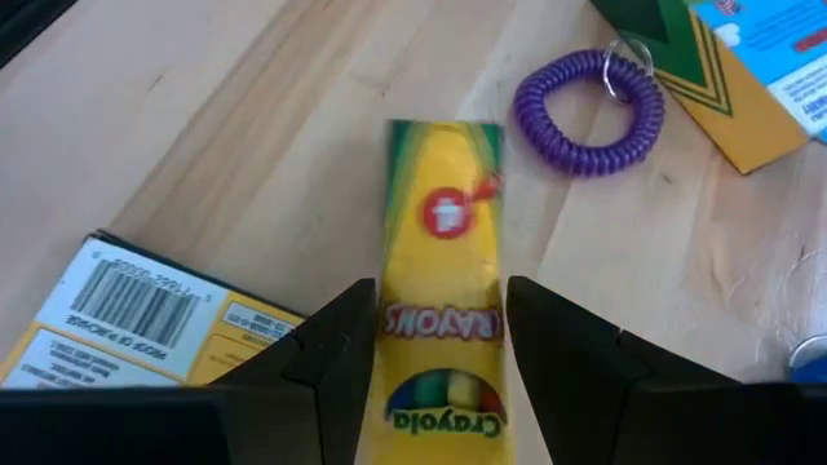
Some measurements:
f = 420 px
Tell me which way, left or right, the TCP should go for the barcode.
left
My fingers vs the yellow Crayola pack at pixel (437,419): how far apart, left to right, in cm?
0.4 centimetres left
